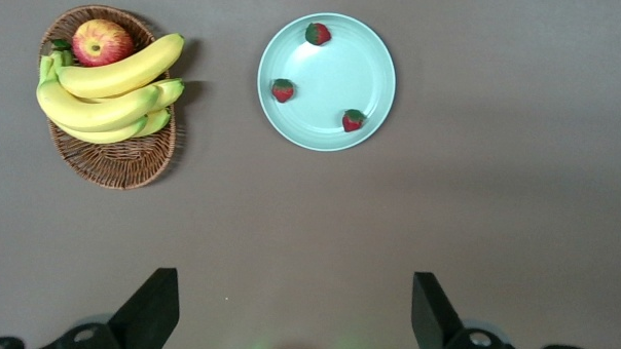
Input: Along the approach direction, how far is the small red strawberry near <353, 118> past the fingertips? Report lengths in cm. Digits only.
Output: 42.3
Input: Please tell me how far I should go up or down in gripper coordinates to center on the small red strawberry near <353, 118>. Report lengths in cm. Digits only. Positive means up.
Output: 6.3
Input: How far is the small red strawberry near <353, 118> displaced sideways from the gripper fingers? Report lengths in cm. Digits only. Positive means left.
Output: -5.6
